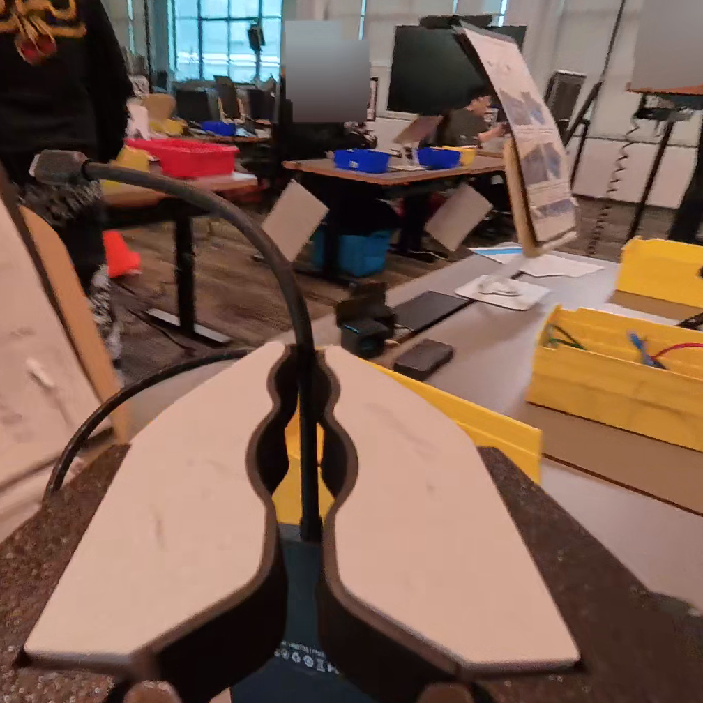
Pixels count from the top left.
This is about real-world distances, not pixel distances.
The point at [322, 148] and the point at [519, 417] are 3.436 meters apart.
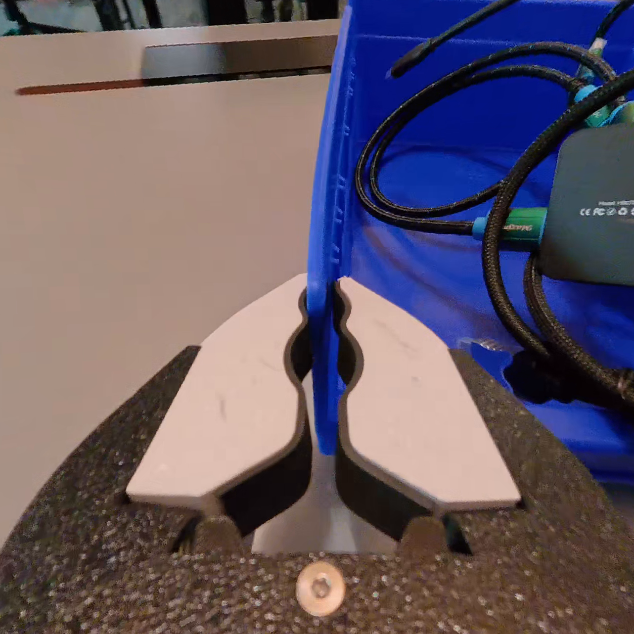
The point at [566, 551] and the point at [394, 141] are 0.332 meters apart.
